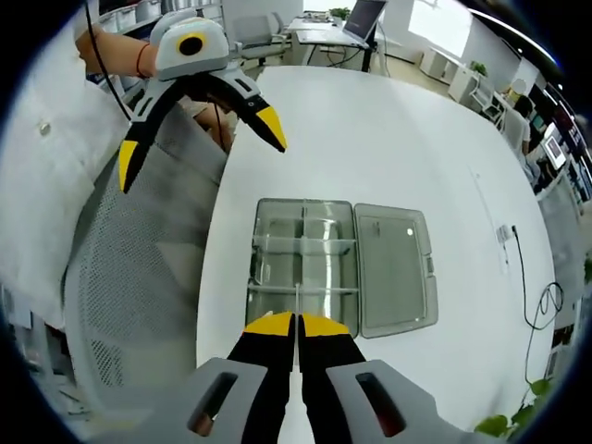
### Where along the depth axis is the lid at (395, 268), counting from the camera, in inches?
approximately 8.8 inches

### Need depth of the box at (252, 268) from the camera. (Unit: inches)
approximately 8.2 inches

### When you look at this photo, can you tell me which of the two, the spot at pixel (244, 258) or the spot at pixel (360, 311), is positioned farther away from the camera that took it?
the spot at pixel (244, 258)

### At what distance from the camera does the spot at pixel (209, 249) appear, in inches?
approximately 10.2 inches

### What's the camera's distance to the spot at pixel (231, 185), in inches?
approximately 12.0 inches

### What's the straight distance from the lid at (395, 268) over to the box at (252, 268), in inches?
approximately 6.9 inches

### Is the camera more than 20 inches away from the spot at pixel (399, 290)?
no

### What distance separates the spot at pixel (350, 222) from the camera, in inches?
approximately 9.7 inches

